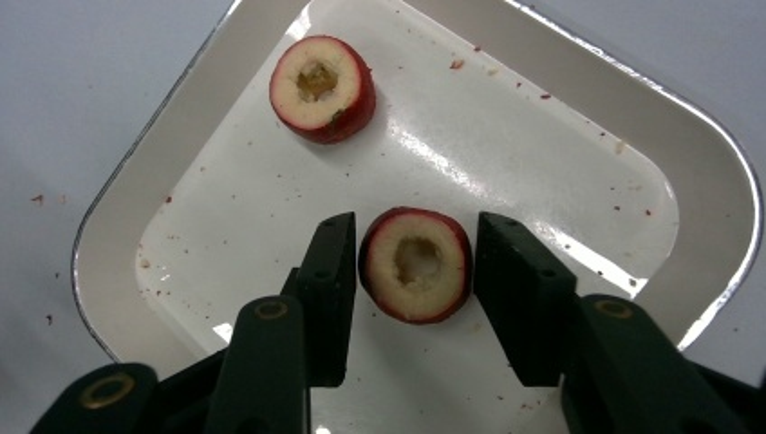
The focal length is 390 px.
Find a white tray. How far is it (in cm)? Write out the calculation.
Location: (535, 136)
Opposite edges: (102, 193), (743, 157)
Apparent size = √((743 - 102)² + (193 - 157)²) = 642 px
Physical size ≈ 17.4 cm
Depth = focal length × physical size / apparent size = 390 × 17.4 / 642 = 10.6 cm
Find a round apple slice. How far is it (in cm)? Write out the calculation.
Location: (320, 85)
Opposite edges: (284, 52), (360, 128)
Apparent size = √((360 - 284)² + (128 - 52)²) = 107 px
Physical size ≈ 3.0 cm
Depth = focal length × physical size / apparent size = 390 × 3.0 / 107 = 10.9 cm
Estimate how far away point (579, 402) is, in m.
0.06
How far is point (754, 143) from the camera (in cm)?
10.3
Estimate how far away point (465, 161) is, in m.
0.12
